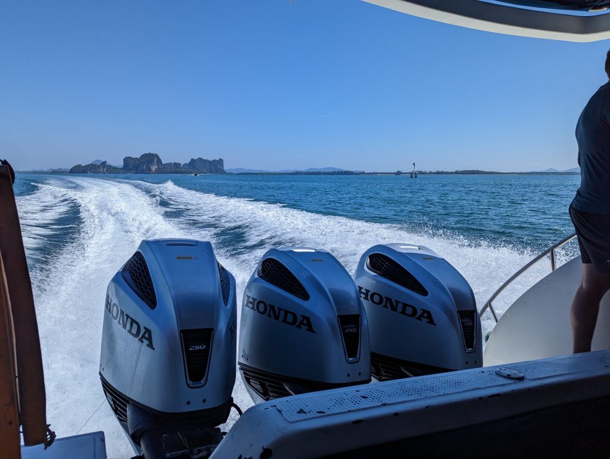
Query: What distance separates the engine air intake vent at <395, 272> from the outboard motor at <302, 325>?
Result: 2.2 feet
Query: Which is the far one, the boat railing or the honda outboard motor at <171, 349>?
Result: the boat railing
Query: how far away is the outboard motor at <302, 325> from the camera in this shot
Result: 8.7 feet
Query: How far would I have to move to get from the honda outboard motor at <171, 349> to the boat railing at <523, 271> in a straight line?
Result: 7.8 feet
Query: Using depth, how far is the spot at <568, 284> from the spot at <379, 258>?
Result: 3.7 feet
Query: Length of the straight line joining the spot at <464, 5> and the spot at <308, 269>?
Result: 6.0 feet
